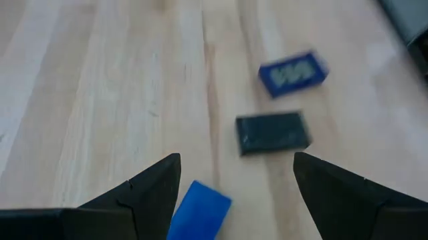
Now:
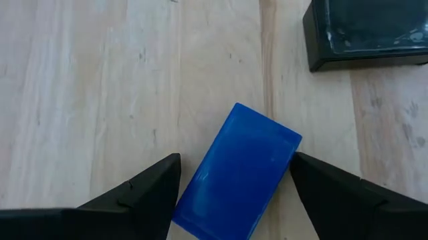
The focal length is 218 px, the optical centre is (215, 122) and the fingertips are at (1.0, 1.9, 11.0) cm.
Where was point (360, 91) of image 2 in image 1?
[271, 167]
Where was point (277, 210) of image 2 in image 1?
out of view
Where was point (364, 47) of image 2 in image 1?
[264, 144]
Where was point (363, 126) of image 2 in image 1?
[274, 190]
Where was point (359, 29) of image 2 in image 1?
[261, 135]
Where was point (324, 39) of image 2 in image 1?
[241, 141]
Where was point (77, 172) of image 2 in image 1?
out of view
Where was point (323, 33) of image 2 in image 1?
[243, 136]
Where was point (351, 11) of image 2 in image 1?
[255, 126]
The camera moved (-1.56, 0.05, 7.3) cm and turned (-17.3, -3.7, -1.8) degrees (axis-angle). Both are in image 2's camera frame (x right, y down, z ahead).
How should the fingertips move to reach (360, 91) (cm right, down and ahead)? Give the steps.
Match in image 1: (271, 167)
Lens distortion: small
Without the rotation = (271, 167) rotated by (17.3, 3.7, 1.8) degrees = (285, 103)
Disparity in x = 285 - 360 = -75 px
Pixels from centre = 285 - 215 = 70 px
Depth = (focal length × move right - pixels from centre × move ahead) / disparity = (218 × (-1.56) - 70 × 7.3) / (-75) = (-340.08 - 511) / (-75) = -851.08 / (-75) = 11.3 cm
Right of the camera = (x - centre x) × depth / focal length = (360 - 215) × 11.3 / 218 = 7.5 cm
Down from the camera = (y - centre y) × depth / focal length = (91 - 122) × 11.3 / 218 = -1.6 cm
From the fingertips = (right, down, depth) - fingertips = (7.5, -1.6, 11.3) - (1.0, 1.9, 11.0) = (6.5, -3.5, 0.3) cm
Between the fingers? no
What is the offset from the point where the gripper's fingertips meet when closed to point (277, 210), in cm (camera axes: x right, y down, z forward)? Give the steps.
Match in image 1: out of view, so can't triangulate
Depth by eye ≈ 10.7 cm
Right of the camera = (x - centre x) × depth / focal length = (277 - 215) × 10.7 / 218 = 3.0 cm
Down from the camera = (y - centre y) × depth / focal length = (210 - 122) × 10.7 / 218 = 4.3 cm
From the fingertips = (right, down, depth) - fingertips = (3.0, 4.3, 10.7) - (1.0, 1.9, 11.0) = (2.0, 2.4, -0.3) cm
Between the fingers? no
